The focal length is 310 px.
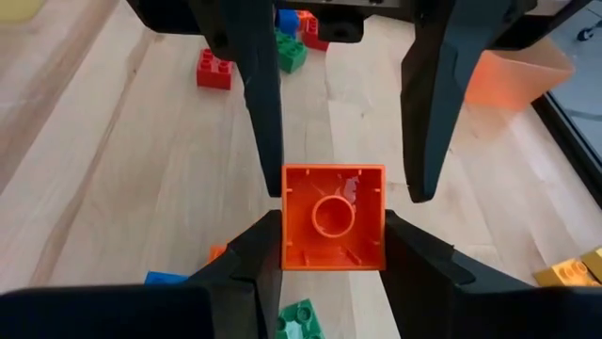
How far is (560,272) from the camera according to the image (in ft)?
0.794

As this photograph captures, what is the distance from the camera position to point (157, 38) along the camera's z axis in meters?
0.316

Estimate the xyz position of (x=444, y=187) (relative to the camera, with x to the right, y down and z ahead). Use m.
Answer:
(0.138, 0.015, 0.292)

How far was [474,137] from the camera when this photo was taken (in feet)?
1.148

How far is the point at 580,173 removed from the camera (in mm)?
353

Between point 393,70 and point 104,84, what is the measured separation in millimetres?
320

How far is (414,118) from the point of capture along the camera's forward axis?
0.114 metres

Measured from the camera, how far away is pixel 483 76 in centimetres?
35.6

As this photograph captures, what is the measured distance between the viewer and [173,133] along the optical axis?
253 millimetres

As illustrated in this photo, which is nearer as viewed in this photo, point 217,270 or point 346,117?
point 217,270

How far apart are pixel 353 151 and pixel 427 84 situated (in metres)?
0.185

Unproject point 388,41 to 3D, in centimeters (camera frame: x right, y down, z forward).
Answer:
(12.3, -18.3, 42.7)

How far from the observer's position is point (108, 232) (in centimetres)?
19.7

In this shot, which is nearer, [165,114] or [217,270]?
[217,270]

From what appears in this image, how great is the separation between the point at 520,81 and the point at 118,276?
44.7 cm

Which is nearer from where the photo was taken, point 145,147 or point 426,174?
point 426,174

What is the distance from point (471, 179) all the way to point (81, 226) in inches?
13.23

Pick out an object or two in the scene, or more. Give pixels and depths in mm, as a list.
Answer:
- orange square block (335, 217): 98 mm
